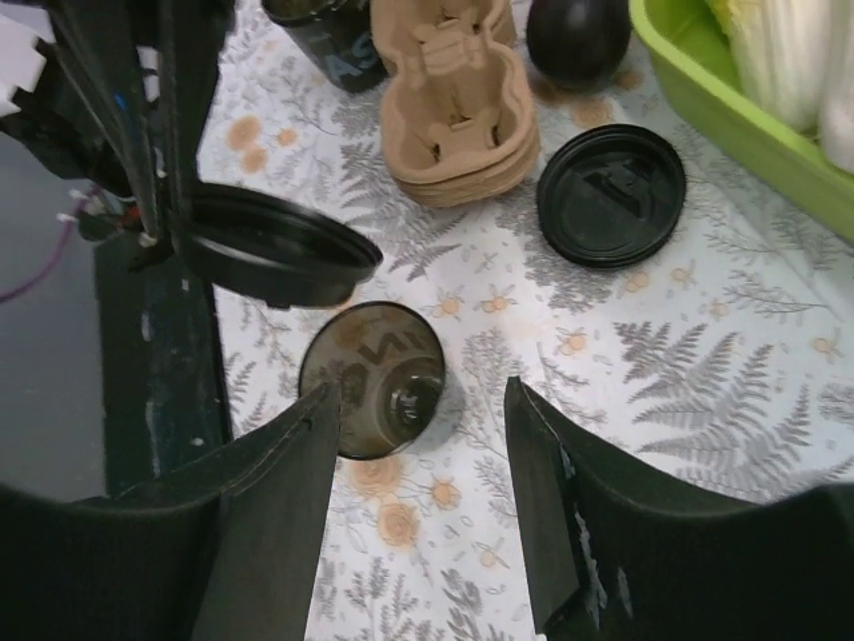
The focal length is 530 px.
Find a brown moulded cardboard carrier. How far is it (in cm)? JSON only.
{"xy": [458, 112], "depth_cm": 40.0}
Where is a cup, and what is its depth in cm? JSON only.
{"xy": [330, 30], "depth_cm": 41.8}
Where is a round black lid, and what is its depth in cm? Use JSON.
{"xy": [259, 246], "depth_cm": 18.9}
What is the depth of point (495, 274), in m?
0.385
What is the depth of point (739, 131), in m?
0.308
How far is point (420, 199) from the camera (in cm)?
36.7
